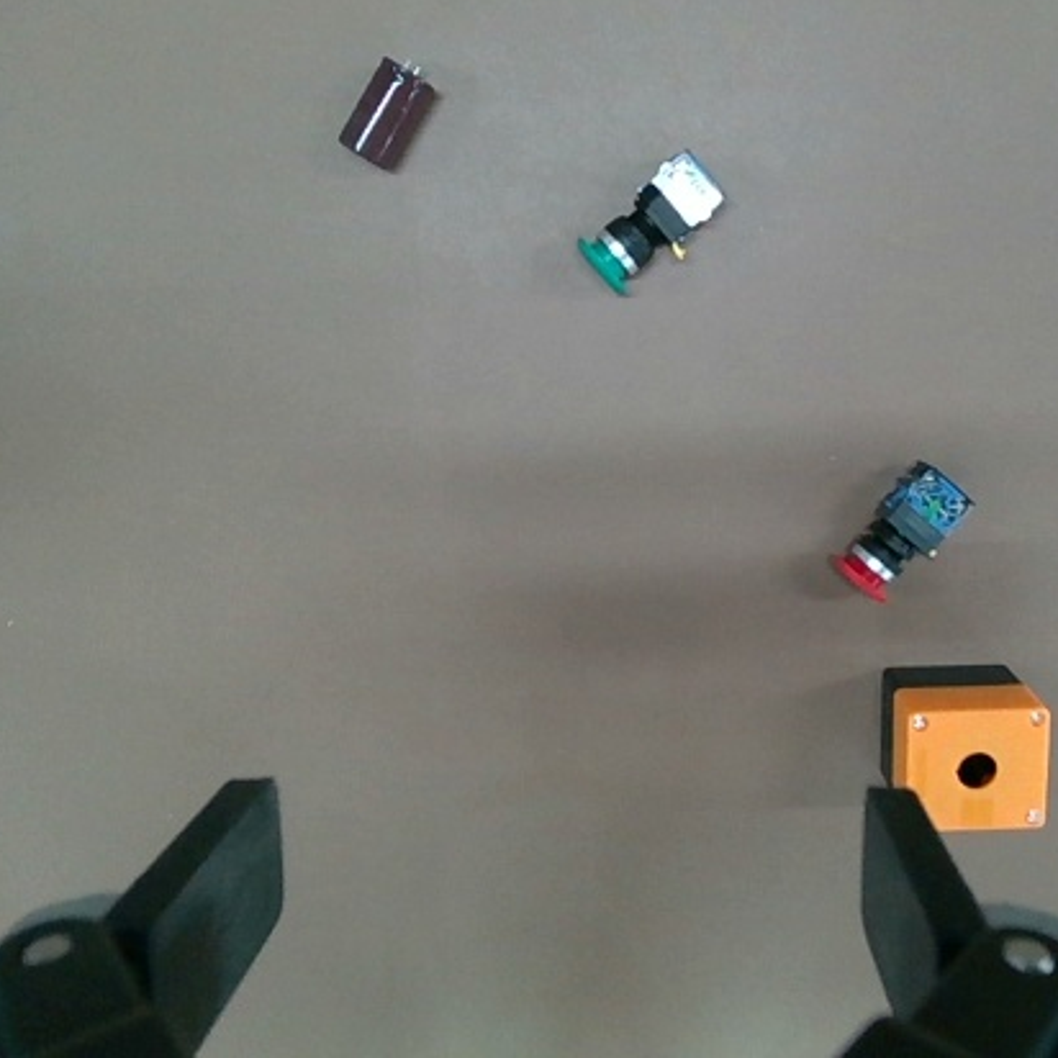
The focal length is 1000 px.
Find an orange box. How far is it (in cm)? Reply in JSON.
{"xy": [961, 725], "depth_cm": 54.0}
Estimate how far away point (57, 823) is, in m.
0.61
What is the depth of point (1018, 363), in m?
0.56
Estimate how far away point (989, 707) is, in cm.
54.1
